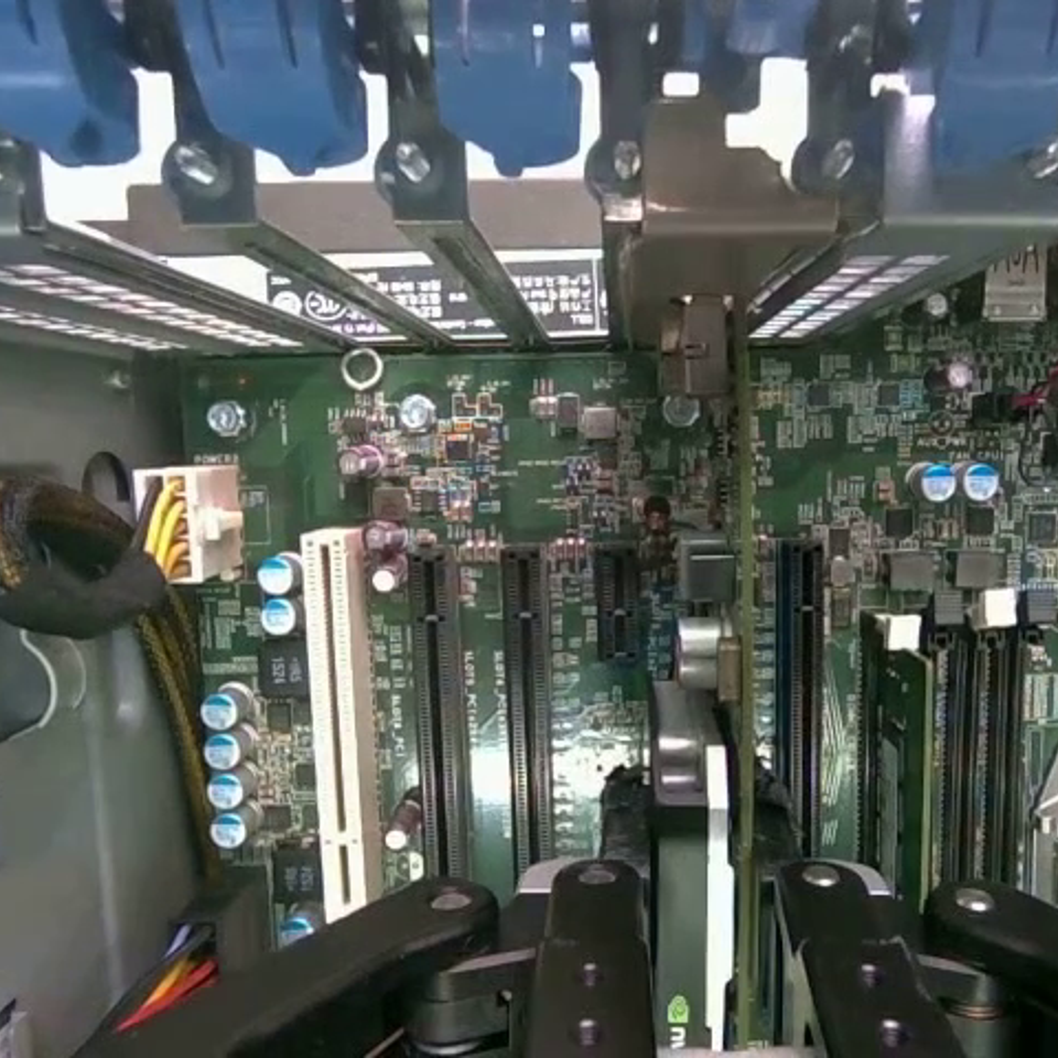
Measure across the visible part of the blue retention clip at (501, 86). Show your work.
Actual size ~ 1.2 cm
Edges: (437, 90), (578, 82)
Apparent size = sqrt((578 - 437)**2 + (90 - 82)**2) = 141 px
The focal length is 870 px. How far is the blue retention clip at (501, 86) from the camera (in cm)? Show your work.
Depth = focal length * actual size / apparent size = 870 * 1.2 / 141 = 7.4 cm
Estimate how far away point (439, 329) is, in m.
0.168
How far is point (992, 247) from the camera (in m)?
0.093
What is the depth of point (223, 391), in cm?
18.9
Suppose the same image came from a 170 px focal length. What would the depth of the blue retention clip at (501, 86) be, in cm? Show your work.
Depth = focal length * actual size / apparent size = 170 * 1.2 / 141 = 1.4 cm
